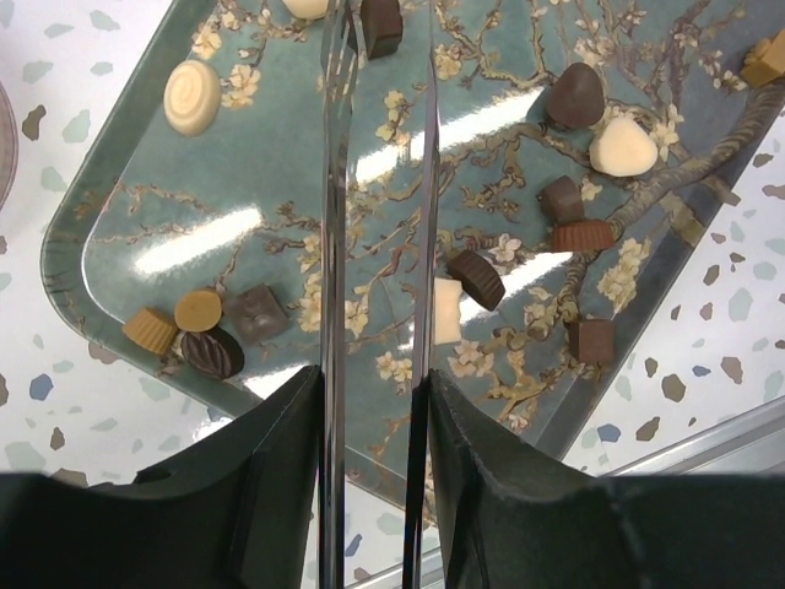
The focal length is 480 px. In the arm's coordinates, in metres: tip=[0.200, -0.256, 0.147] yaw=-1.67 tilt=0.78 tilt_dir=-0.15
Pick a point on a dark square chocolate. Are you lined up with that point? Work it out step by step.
Dark square chocolate: at (254, 312)
Spot straight below the gripper: (371, 326)
Offset right in the image ≈ -0.062 m
Offset up in the image ≈ 0.010 m
Image right, in the arm's axes = (cos(yaw), sin(yaw)) = (cos(-1.67), sin(-1.67)) = (-0.099, -0.995)
Image up, in the arm's axes = (-sin(yaw), cos(yaw)) = (0.995, -0.099)
Move = offset right × image right + offset up × image up = -0.062 × (-0.099, -0.995) + 0.010 × (0.995, -0.099) = (0.016, 0.061) m
Target = tip + move = (0.200, -0.256) + (0.016, 0.061) = (0.216, -0.195) m
Distance to move = √(0.016² + 0.061²) = 0.063 m
Lined up (within 0.02 m)? 0.063 ≥ 0.02, so no
